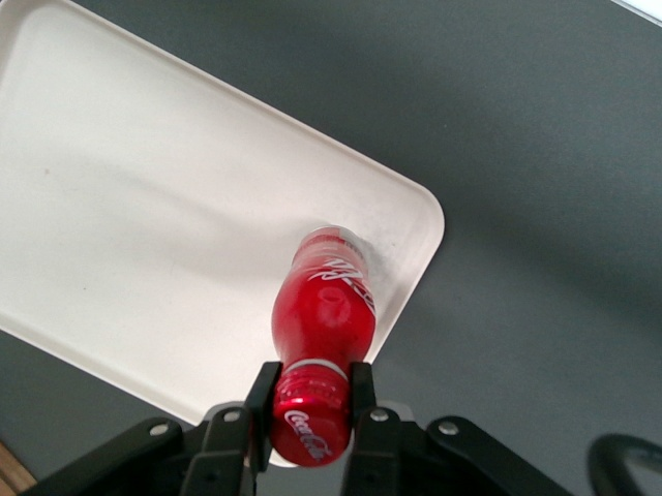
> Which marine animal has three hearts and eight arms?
The octopus.
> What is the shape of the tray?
The tray is rectangular with rounded corners.
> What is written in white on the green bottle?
The bottle is red, not green; its cap reads Coca-Cola.
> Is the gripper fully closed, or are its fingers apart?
The gripper's fingers are apart, with the bottle's cap between them.
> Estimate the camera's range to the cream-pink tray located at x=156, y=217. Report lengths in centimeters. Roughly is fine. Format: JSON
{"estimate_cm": 33}
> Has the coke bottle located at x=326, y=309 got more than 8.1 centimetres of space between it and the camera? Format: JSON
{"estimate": true}
